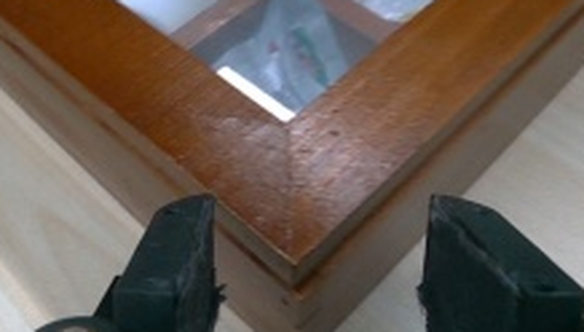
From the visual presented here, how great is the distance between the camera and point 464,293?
0.082 m

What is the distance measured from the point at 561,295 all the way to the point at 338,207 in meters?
0.046

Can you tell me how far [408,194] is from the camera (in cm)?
12.3

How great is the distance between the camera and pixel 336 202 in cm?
10.8

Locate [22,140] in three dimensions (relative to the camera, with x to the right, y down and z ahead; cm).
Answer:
(-8.9, -0.8, 19.0)

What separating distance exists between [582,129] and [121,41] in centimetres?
14.7

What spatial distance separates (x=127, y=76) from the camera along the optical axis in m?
0.123

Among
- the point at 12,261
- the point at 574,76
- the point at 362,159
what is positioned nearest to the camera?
the point at 362,159

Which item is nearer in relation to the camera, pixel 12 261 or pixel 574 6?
pixel 574 6

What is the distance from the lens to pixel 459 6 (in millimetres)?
132

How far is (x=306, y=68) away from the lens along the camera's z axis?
0.462ft

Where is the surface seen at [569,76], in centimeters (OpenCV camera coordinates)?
(9.0, -2.9, 19.4)

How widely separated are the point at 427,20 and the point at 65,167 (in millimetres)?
120

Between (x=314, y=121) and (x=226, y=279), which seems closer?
(x=314, y=121)

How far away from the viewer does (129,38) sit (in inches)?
5.05

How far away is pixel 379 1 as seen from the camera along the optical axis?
0.169 m

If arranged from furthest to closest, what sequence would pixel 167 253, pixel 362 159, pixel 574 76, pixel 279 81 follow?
1. pixel 574 76
2. pixel 279 81
3. pixel 362 159
4. pixel 167 253

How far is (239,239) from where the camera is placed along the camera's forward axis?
109mm

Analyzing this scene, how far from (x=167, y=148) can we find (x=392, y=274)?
0.080 m

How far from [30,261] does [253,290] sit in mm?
78

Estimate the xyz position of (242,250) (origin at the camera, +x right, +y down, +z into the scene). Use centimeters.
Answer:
(-0.9, 1.5, 10.4)

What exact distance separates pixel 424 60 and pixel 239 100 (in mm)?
39

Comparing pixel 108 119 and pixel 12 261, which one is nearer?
pixel 108 119
